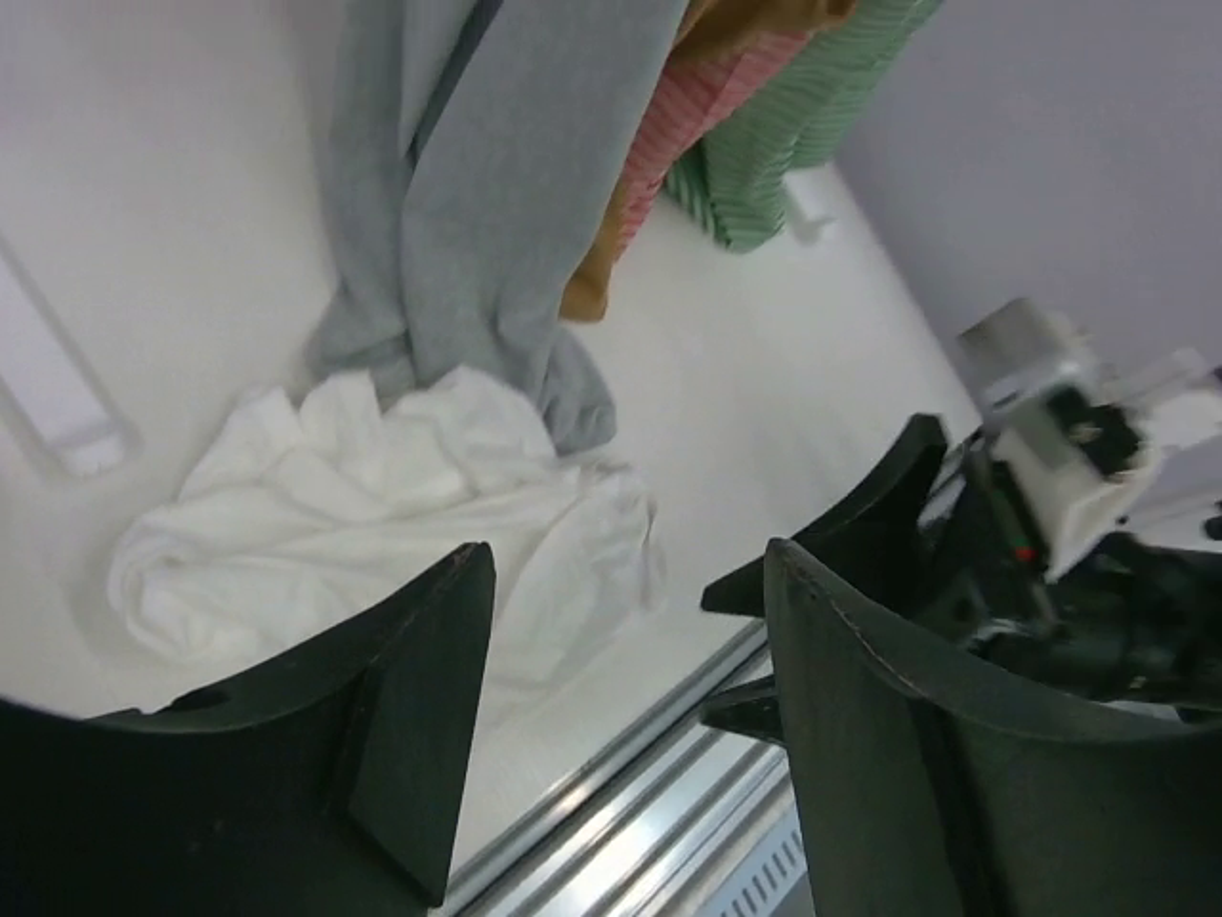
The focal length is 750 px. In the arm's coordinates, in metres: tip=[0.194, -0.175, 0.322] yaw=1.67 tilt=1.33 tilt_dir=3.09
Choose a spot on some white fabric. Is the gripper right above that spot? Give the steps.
White fabric: at (316, 507)
Going straight down, the gripper lands at: (336, 699)
Error right in the image ≈ -0.030 m
Error up in the image ≈ 0.093 m
Image right, in the arm's axes = (cos(yaw), sin(yaw)) = (cos(1.67), sin(1.67)) = (-0.099, 0.995)
Image up, in the arm's axes = (-sin(yaw), cos(yaw)) = (-0.995, -0.099)
Move = error right × image right + error up × image up = -0.030 × (-0.099, 0.995) + 0.093 × (-0.995, -0.099) = (-0.090, -0.039) m
New position = tip + move = (0.194, -0.175) + (-0.090, -0.039) = (0.104, -0.214) m
Length of the move = √((-0.090)² + (-0.039)²) = 0.098 m
Lined up (within 0.02 m)? 0.098 ≥ 0.02, so no
